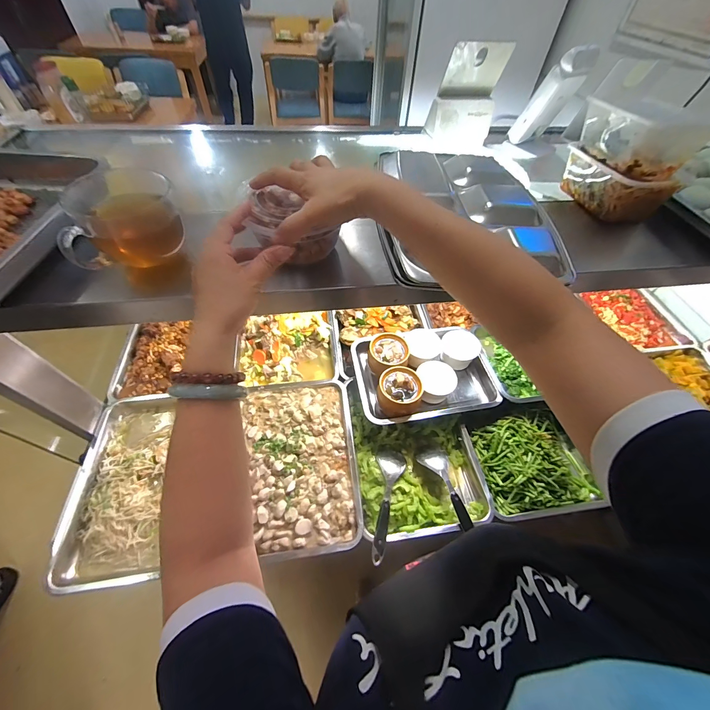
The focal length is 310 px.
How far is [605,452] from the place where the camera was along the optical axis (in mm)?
224

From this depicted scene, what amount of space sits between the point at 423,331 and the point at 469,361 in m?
0.143

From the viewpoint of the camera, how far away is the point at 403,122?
5.181 ft

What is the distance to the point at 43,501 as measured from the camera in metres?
1.327

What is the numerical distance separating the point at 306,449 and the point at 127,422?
0.459m

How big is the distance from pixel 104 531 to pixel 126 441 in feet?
0.642

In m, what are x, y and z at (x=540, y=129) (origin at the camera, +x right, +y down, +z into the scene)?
(0.403, -0.492, 0.665)

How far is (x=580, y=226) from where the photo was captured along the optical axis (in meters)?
0.537

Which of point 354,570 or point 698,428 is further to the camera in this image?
point 354,570

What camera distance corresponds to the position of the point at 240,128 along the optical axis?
0.663m

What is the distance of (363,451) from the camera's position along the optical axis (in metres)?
0.725

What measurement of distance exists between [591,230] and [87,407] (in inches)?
42.53

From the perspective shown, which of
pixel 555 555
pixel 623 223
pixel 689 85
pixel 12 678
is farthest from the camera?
pixel 12 678

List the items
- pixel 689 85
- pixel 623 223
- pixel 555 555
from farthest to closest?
1. pixel 689 85
2. pixel 623 223
3. pixel 555 555

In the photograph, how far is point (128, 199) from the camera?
1.125 feet

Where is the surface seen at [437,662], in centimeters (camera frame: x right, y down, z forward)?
(5.9, 22.1, 21.9)

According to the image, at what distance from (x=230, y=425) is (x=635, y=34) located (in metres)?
1.892

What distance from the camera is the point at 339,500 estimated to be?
64.5 centimetres

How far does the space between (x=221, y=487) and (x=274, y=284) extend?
252 mm

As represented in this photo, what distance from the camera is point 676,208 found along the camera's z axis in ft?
1.636

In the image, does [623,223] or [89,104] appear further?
[89,104]

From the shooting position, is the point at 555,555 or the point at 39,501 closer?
the point at 555,555

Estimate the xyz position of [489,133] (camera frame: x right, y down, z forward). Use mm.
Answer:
(291, -479, 661)
